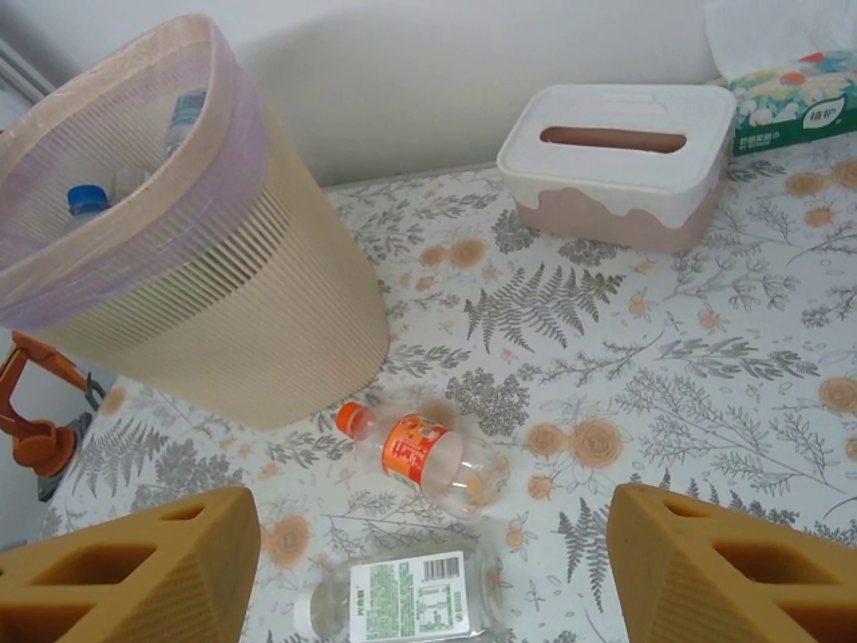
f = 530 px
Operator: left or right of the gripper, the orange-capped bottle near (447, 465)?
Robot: Right, that's it.
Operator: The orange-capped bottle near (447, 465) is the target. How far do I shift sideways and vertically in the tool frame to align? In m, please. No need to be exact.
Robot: Move the gripper 0.01 m right and 0.21 m down.
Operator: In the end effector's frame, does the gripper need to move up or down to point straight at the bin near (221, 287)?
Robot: To aim directly at the bin near (221, 287), the end effector must shift, in its own frame, down.
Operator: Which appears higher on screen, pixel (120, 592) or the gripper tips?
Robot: In the frame, the gripper tips appear higher than pixel (120, 592).
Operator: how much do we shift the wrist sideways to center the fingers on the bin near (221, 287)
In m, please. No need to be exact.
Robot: From here, 0.15 m left.
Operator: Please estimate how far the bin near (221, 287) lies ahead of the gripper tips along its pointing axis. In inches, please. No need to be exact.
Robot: Looks like 11 in.
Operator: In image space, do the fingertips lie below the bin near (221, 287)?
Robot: Yes.
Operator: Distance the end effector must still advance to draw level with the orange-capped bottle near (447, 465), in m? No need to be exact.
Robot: 0.25 m or so.
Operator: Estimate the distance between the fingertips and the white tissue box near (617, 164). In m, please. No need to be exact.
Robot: Estimated at 0.43 m.
